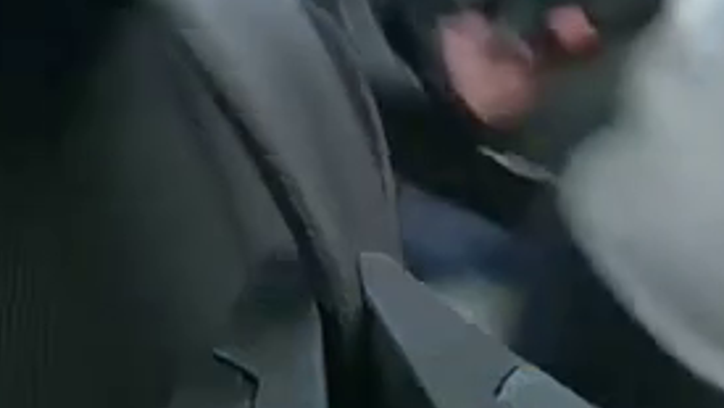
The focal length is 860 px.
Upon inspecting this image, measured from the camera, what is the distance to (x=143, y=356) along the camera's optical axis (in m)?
0.151

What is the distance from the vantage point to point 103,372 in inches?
5.83

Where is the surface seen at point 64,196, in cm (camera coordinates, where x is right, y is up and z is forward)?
(-5.5, 0.1, 15.2)

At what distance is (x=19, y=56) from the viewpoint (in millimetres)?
145

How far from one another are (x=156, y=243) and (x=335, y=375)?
0.076 meters

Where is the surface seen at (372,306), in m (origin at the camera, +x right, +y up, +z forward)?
(0.001, -0.010, 0.090)

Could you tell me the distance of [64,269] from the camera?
0.149 metres

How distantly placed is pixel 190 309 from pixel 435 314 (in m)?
0.076

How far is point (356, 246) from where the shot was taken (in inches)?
4.28

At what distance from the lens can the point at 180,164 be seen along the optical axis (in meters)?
0.153

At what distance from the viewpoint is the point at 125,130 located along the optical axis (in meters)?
0.155

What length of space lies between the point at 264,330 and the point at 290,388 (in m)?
0.012

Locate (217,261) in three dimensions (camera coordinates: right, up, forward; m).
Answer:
(-0.026, -0.010, 0.153)

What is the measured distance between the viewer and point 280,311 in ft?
0.282

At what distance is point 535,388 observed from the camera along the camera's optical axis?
0.238 ft
